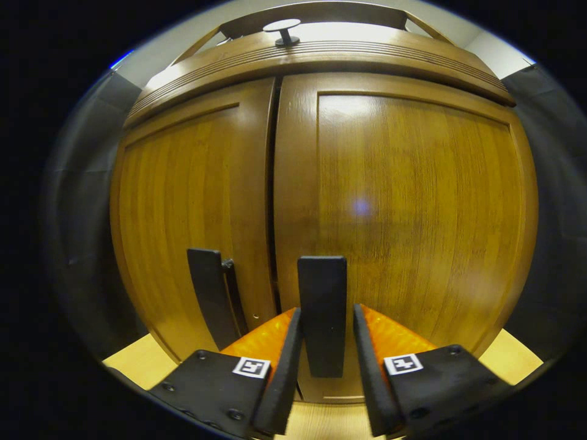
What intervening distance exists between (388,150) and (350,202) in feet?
0.185

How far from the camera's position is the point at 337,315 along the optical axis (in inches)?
4.77

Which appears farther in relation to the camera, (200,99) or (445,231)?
(200,99)

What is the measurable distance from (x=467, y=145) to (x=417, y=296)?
0.529 ft

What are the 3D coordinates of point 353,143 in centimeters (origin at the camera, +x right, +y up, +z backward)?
(4.3, 6.7, -13.4)

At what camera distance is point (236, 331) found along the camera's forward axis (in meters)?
0.139

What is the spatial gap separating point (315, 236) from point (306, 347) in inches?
4.12

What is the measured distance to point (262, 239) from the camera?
15.4 centimetres

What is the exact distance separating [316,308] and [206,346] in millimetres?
204

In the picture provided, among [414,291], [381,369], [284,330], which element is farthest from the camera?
[414,291]

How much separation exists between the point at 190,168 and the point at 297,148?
107 millimetres

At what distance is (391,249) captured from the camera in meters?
0.135

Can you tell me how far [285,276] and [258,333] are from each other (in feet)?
0.202

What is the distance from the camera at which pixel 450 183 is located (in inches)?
4.61

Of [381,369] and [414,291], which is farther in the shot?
[414,291]

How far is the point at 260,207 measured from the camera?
0.500ft

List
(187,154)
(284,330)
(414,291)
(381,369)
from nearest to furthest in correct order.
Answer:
(381,369)
(284,330)
(414,291)
(187,154)

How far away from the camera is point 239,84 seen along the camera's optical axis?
149mm

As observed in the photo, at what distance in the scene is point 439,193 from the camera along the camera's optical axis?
121 millimetres

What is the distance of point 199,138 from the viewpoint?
16.3cm

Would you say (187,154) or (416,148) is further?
(187,154)

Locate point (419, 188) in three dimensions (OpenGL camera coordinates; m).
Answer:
(0.095, 0.028, -0.125)

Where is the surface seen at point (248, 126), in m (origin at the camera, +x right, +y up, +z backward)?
(-0.042, 0.091, -0.149)
